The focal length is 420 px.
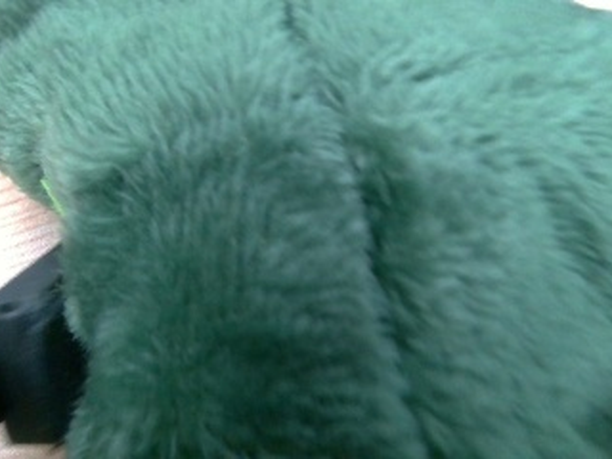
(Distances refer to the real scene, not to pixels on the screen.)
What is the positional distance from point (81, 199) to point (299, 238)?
0.029m

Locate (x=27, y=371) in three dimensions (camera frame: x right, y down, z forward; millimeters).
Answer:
(-45, 23, 64)

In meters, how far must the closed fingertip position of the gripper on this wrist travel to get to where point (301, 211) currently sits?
0.068

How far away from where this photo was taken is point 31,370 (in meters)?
0.064

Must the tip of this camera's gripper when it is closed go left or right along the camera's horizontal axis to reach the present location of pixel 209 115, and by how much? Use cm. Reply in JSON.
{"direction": "left", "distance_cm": 1.7}

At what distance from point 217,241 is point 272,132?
1.3 cm

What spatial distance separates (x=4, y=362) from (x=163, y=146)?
0.155 feet

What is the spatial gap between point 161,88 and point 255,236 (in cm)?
2.2

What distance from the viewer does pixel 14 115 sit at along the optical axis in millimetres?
62

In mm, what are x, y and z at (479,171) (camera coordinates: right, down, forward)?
(18, -6, 44)

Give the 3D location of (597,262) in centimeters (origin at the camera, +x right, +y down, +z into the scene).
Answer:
(3.1, 0.4, 4.5)

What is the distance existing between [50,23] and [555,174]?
0.070 metres

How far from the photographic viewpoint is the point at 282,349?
0.138 feet

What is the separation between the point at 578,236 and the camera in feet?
0.148

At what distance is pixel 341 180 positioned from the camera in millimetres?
44

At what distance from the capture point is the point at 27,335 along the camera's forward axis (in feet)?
0.207

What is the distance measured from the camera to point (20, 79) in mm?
60

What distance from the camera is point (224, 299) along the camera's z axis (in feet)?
0.144

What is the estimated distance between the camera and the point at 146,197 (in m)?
0.049

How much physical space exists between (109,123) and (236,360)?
1.30 inches

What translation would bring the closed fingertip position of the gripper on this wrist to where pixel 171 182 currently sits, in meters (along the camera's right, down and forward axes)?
(-0.021, -0.008, -0.064)
